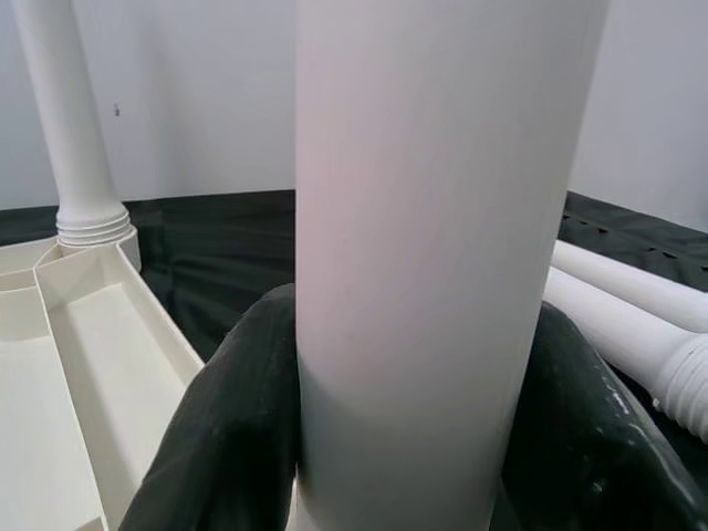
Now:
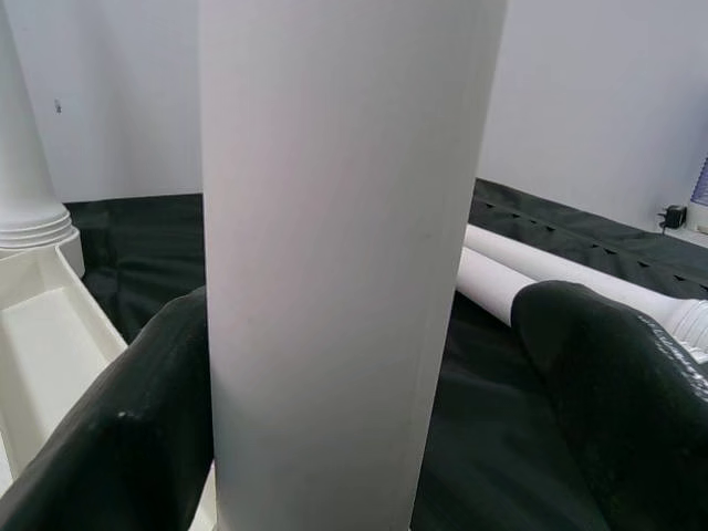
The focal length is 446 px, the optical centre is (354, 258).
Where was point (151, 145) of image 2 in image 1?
[201, 146]
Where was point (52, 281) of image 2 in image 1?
[113, 277]
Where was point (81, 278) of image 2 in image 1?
[140, 274]
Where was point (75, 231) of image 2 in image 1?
[133, 229]
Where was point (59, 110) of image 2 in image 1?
[117, 113]
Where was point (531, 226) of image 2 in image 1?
[582, 227]
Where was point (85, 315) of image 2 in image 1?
[145, 311]
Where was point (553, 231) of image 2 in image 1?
[606, 233]
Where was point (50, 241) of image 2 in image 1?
[111, 239]
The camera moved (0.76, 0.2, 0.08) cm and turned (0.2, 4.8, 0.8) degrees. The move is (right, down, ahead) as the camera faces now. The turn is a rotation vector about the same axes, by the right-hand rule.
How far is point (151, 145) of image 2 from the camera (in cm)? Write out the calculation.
In image 1: (201, 146)
Lens distortion: small
Corrected for the turn = (201, 146) rotated by (-0.2, -4.8, -0.8) degrees = (156, 146)
Shift in x = 156 − 151 = 5 px, too small to triangulate
Estimated depth ≈ 52.6 cm
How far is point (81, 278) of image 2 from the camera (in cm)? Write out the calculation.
In image 1: (140, 274)
Lens distortion: small
Corrected for the turn = (140, 274) rotated by (-0.2, -4.8, -0.8) degrees = (92, 280)
Shift in x = 92 − 81 = 11 px
Pixels from centre = 92 − 354 = -262 px
Depth = (focal length × move right − pixels from centre × move ahead) / shift = (446 × 0.76 − (-262) × 0.08) / 11 = (338.96 − (-20.96)) / 11 = 359.92 / 11 = 32.7 cm
